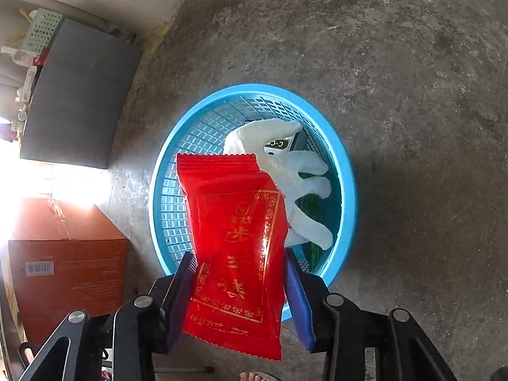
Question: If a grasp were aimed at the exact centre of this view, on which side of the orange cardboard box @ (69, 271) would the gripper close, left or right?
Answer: Right.

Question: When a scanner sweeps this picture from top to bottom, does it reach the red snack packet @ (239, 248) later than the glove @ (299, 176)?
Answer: Yes.

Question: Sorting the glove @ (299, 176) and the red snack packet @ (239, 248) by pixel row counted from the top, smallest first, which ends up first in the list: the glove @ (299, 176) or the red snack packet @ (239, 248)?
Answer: The glove.

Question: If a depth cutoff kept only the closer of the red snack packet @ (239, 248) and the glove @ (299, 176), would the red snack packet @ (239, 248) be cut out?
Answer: No.

